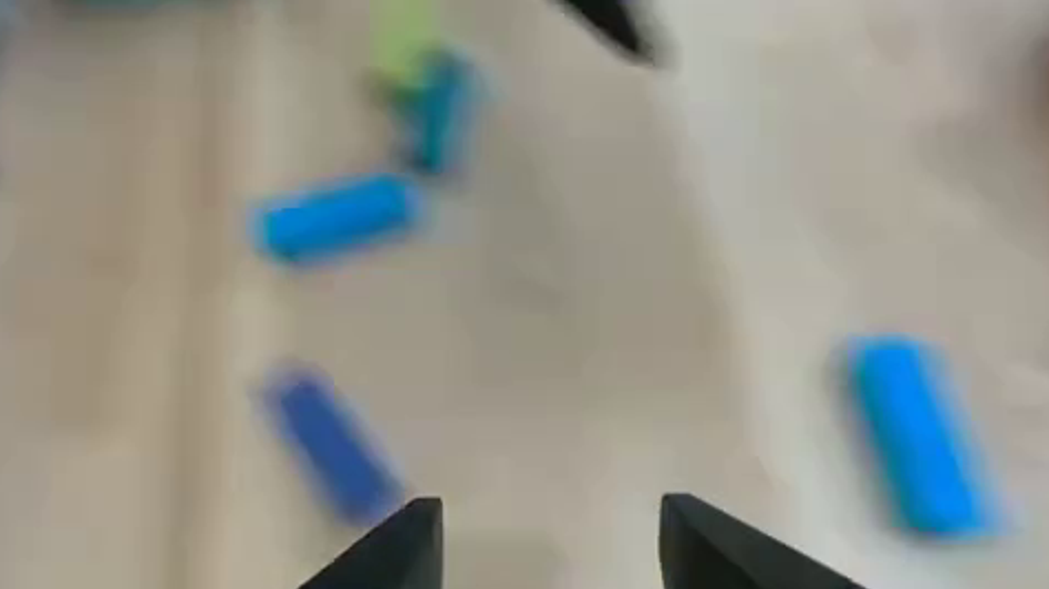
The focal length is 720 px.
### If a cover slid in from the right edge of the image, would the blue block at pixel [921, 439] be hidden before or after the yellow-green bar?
before

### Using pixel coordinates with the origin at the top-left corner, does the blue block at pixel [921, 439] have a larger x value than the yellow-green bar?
yes

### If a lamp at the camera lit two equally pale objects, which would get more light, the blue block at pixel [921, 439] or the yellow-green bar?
the blue block

